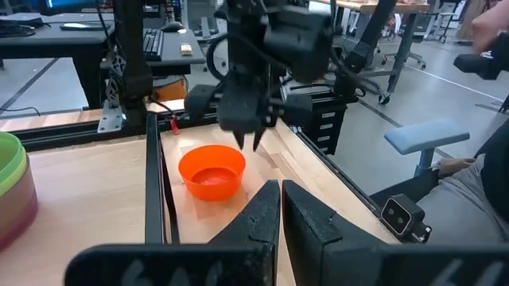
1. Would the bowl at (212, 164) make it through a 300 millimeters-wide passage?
Yes
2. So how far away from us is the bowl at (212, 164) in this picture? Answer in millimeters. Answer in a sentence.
The bowl at (212, 164) sits 509 millimeters from the camera.
